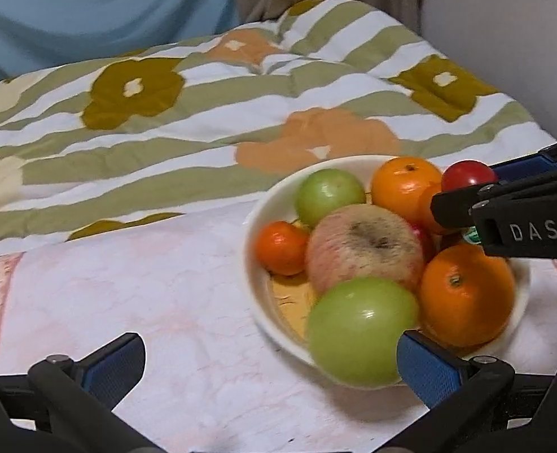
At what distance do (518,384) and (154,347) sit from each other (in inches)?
9.41

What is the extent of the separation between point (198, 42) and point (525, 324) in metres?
1.209

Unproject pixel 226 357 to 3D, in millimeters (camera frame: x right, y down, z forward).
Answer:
(-34, 85, 264)

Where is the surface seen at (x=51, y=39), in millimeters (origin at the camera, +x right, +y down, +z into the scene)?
(-800, -672, 1232)

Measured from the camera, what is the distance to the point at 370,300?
18.9 cm

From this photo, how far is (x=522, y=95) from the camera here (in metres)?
0.978

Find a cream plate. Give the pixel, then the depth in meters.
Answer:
[258,295], 0.262 meters

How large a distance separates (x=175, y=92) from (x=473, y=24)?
90.3 cm

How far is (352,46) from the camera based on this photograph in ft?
3.303

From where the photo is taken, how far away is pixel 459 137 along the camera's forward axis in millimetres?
712

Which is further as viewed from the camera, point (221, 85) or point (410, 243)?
point (221, 85)

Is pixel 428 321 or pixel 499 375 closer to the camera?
pixel 499 375

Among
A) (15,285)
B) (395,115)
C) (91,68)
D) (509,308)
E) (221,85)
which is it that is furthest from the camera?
(91,68)

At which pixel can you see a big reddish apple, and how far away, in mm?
[363, 245], 231 mm

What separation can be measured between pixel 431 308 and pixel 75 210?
650 mm

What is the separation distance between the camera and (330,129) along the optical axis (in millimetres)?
754

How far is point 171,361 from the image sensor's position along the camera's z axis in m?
0.264

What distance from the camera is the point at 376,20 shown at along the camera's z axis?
1.003 meters

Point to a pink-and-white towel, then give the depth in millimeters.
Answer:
(143, 295), 304 millimeters

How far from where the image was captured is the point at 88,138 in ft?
2.685
